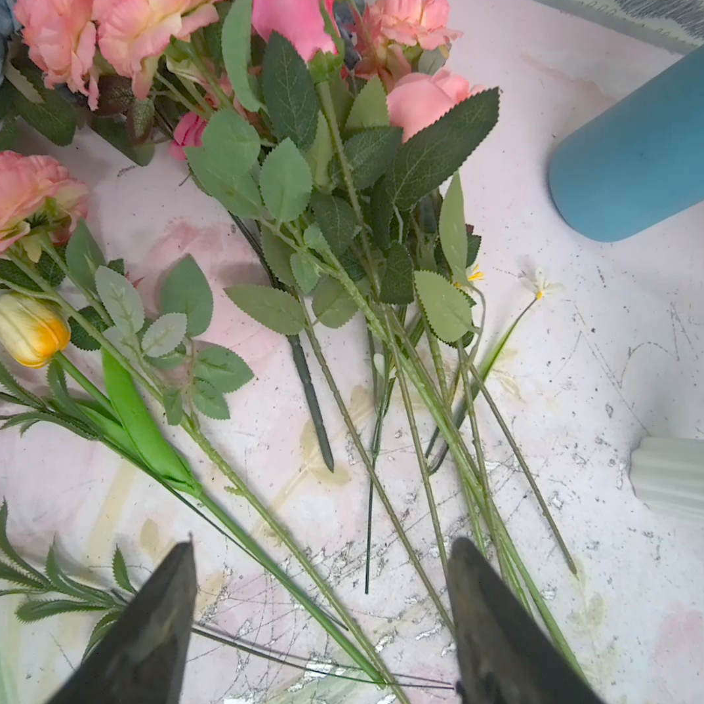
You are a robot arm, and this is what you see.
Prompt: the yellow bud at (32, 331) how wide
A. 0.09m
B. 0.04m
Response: B

